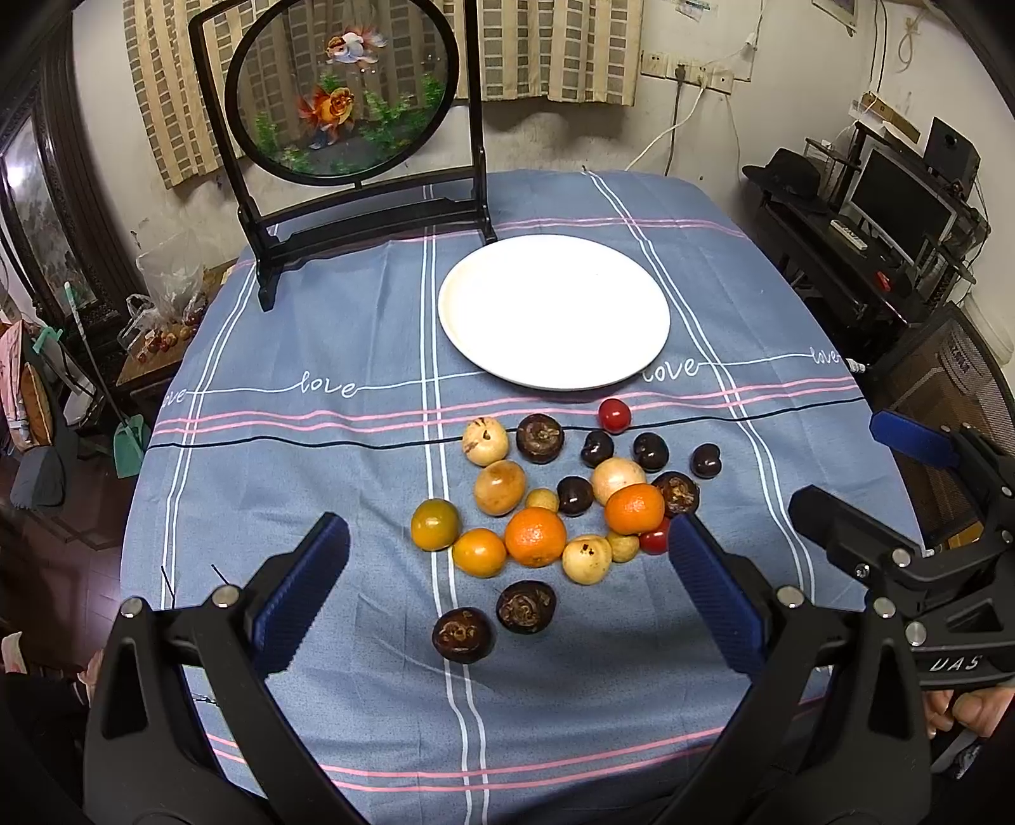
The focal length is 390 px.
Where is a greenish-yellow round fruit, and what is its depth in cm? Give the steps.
Position in the image: (435, 524)
Edge pixels: (410, 525), (461, 525)
Size in pixels = 461 - 410 = 51 px
Real size ≈ 3.9 cm
Distance from the camera = focal length * real size / size in pixels = 390 * 3.9 / 51 = 29.8 cm
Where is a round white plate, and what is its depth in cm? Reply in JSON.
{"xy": [554, 311], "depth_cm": 44.2}
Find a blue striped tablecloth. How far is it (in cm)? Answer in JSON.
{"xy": [318, 457], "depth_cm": 33.8}
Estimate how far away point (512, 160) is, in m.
1.05
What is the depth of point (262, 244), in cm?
46.4
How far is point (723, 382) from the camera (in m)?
0.38
